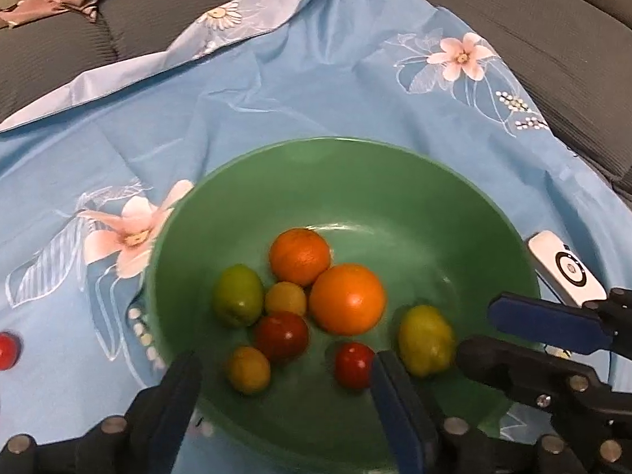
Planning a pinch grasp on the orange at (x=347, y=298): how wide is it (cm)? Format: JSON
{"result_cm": 4.6}
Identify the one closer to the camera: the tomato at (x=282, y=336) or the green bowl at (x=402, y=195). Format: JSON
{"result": "tomato"}
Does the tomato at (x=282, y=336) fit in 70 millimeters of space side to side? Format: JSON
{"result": true}
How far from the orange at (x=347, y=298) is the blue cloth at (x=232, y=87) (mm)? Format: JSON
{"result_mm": 325}
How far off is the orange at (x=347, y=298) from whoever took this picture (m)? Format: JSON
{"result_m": 0.195}
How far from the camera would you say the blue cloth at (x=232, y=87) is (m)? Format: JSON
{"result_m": 0.385}
